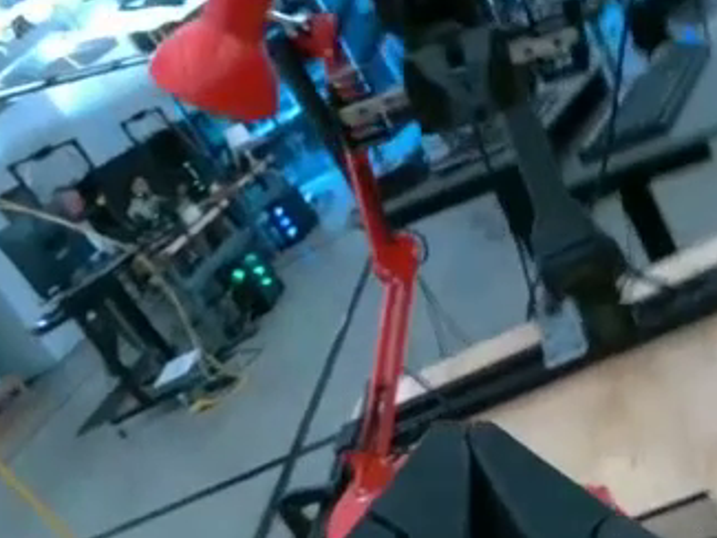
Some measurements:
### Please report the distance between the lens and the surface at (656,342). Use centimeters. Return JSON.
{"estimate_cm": 74.4}

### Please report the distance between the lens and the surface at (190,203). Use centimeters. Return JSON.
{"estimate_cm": 476.5}

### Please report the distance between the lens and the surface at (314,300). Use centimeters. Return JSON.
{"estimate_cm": 469.6}

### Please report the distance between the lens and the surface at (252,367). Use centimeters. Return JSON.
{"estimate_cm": 422.4}

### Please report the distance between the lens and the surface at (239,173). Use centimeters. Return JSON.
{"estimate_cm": 507.0}

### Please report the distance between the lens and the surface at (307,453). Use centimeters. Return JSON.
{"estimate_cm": 288.3}

